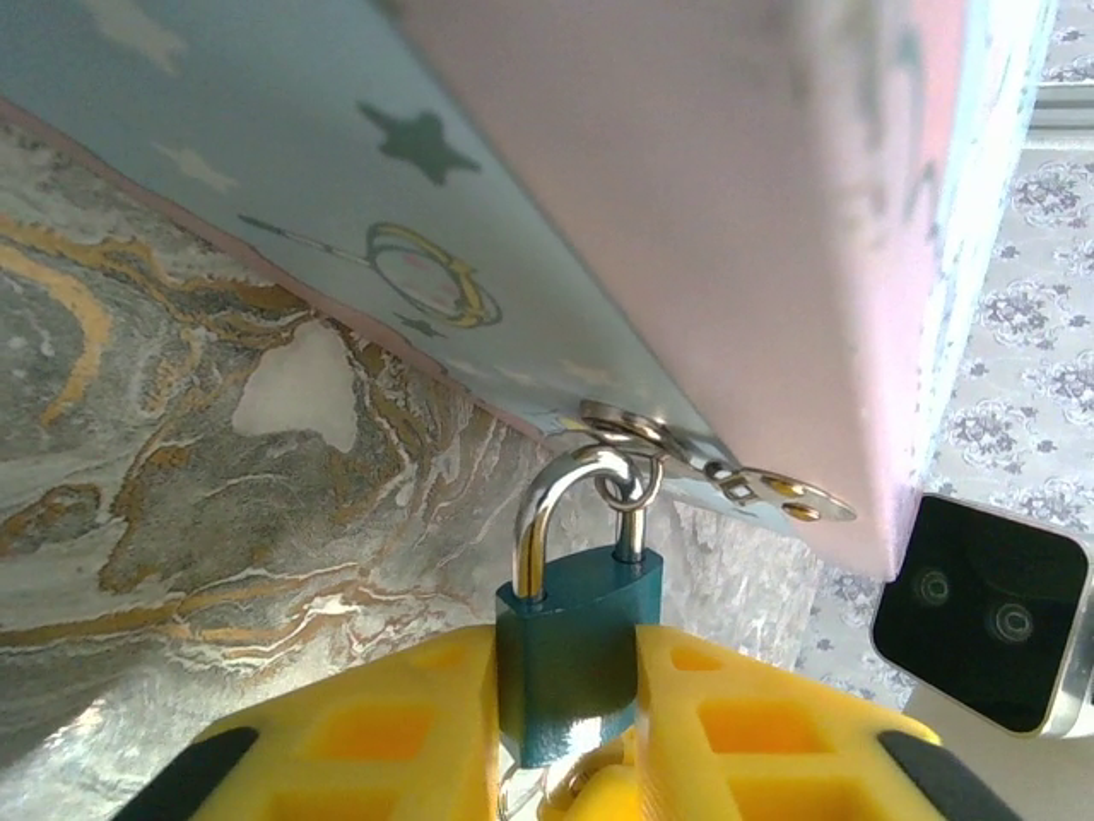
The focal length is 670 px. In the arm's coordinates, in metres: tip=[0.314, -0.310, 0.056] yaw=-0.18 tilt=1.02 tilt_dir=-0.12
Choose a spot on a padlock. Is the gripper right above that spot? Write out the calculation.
Padlock: at (573, 635)
Spot straight below the gripper: (564, 664)
Offset right in the image ~ -0.004 m
Offset up in the image ~ 0.008 m
Image right, in the arm's axes = (cos(yaw), sin(yaw)) = (cos(-0.18), sin(-0.18)) = (0.984, -0.179)
Image up, in the arm's axes = (-sin(yaw), cos(yaw)) = (0.179, 0.984)
Move = offset right * image right + offset up * image up = -0.004 * (0.984, -0.179) + 0.008 * (0.179, 0.984) = (-0.003, 0.009) m
New position = tip + move = (0.314, -0.310) + (-0.003, 0.009) = (0.311, -0.301) m
Distance to move = sqrt((-0.003)**2 + 0.009**2) = 0.009 m
Lined up (within 0.02 m)? 0.009 < 0.02, so yes
